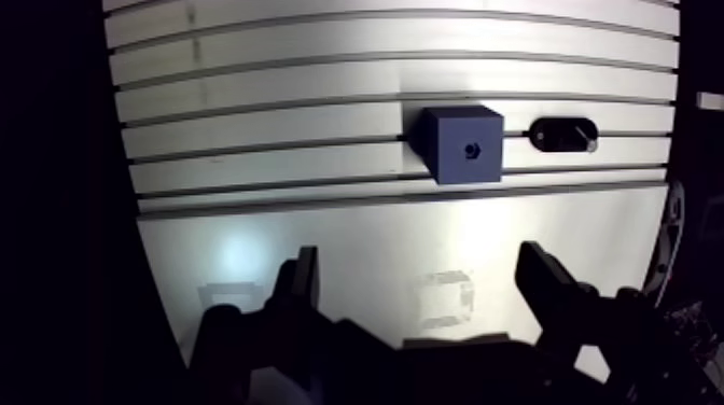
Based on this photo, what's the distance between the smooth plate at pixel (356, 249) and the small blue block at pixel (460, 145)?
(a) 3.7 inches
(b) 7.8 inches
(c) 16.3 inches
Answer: b
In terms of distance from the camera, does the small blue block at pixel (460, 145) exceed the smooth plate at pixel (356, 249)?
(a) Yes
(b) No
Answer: b
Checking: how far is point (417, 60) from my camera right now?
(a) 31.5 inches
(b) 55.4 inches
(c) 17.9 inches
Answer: c
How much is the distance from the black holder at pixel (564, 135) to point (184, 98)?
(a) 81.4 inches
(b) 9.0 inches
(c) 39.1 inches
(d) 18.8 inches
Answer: d
